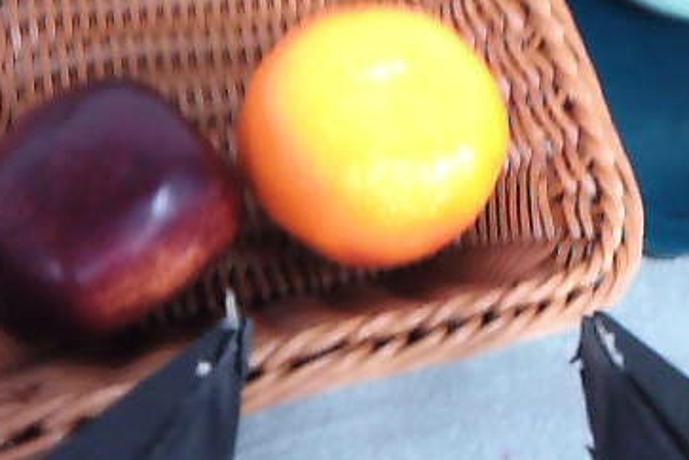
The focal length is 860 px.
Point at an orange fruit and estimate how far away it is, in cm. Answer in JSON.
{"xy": [374, 120], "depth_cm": 22.6}
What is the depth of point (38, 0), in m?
0.284
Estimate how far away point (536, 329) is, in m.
0.224
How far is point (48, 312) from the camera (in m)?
0.204
